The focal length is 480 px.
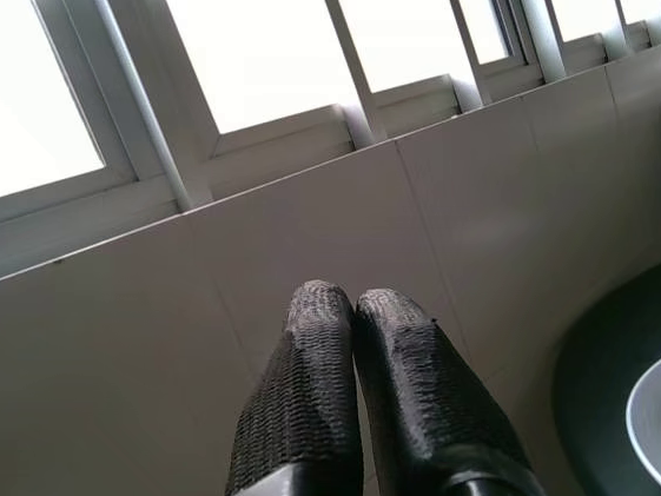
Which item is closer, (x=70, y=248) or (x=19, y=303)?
(x=19, y=303)

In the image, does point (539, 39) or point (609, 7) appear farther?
point (609, 7)

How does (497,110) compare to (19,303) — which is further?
(497,110)

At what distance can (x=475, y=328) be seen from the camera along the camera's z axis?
44.6cm

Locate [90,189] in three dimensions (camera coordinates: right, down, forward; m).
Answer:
(-0.176, -0.043, 0.349)

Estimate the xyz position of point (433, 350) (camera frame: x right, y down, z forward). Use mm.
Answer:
(15, 15, 69)

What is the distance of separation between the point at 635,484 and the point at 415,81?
0.421 m

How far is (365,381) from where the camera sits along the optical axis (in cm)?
8.5

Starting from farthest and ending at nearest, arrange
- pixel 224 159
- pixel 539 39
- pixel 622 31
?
pixel 622 31
pixel 539 39
pixel 224 159

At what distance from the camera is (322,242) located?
35.3 centimetres

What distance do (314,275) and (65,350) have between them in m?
0.164

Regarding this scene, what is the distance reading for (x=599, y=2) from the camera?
84.8cm

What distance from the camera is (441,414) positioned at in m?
0.061

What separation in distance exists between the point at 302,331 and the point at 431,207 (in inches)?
14.32

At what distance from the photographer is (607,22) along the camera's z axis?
848 mm

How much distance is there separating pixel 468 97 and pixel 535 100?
0.252 ft

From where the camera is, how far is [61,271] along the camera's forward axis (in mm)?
257

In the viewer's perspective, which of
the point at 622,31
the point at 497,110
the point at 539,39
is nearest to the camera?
the point at 497,110

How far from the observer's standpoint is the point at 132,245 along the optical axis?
10.96 inches

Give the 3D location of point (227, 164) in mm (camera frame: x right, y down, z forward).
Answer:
(-85, -70, 400)

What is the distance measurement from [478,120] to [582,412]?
27.2 centimetres

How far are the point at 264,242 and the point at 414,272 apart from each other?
0.465 feet

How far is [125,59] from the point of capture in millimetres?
353
